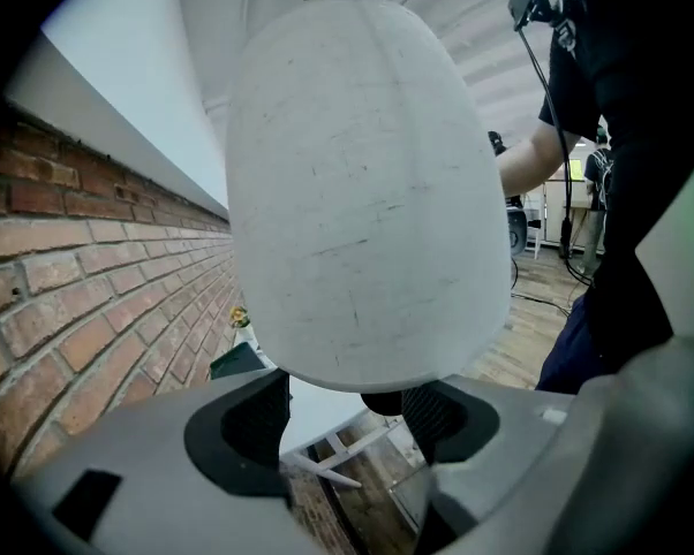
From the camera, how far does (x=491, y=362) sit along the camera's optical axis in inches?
37.08

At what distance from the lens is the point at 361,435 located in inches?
30.94

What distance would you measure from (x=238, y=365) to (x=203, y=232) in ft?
2.88

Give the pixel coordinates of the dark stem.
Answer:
(384,402)

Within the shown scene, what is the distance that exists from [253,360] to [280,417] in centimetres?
39.8

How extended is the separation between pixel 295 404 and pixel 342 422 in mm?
122

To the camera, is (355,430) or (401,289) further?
(355,430)

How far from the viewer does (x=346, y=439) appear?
0.78 metres

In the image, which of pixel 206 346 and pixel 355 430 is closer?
pixel 206 346

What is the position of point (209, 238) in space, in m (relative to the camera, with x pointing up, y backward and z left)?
(0.244, -0.917, 0.854)

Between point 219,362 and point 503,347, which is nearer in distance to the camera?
point 219,362

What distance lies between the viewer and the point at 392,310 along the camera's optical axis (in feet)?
0.20

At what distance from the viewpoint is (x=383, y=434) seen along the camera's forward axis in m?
0.42

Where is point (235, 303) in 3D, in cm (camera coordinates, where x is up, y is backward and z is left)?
(-15.6, -96.4, 68.0)

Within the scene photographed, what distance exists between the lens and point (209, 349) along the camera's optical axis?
46.2cm

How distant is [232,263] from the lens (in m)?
1.30

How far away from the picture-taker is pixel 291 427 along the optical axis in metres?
0.28

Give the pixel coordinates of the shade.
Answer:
[367,191]

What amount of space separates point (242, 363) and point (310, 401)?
21.5cm
